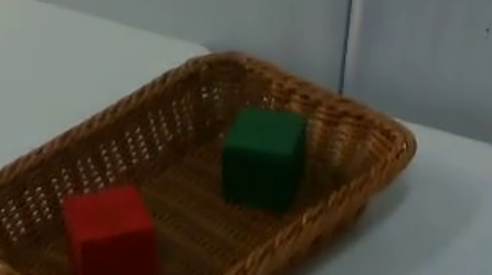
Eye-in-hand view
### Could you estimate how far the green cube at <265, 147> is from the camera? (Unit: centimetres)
That's 66.0 centimetres.

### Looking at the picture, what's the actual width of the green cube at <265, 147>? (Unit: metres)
0.057 metres

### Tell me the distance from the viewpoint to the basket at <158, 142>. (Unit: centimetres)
Maybe 73.0 centimetres.

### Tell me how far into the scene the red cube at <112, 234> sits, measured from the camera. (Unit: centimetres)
Roughly 60.0 centimetres from the viewpoint.

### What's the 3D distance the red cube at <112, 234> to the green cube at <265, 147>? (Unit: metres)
Estimated: 0.134 metres.

